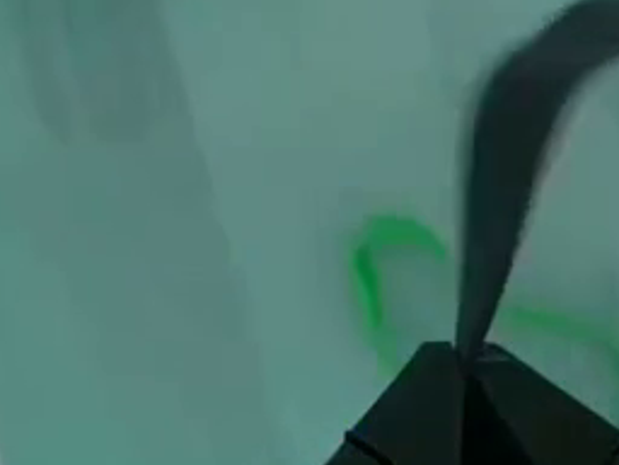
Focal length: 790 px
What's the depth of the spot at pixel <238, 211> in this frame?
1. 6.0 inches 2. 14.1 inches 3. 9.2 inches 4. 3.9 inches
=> 1.
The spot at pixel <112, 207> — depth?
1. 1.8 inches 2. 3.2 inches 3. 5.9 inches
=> 3.
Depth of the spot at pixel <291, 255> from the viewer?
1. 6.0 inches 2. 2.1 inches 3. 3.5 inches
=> 1.
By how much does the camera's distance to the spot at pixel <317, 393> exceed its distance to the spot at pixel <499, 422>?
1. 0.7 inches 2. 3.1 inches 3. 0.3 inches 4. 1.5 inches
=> 2.
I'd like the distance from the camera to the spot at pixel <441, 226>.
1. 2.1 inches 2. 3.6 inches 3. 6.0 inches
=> 3.
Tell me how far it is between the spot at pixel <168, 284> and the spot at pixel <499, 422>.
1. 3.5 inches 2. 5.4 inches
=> 1.
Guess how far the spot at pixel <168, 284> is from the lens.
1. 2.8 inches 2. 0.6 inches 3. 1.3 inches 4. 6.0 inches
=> 4.
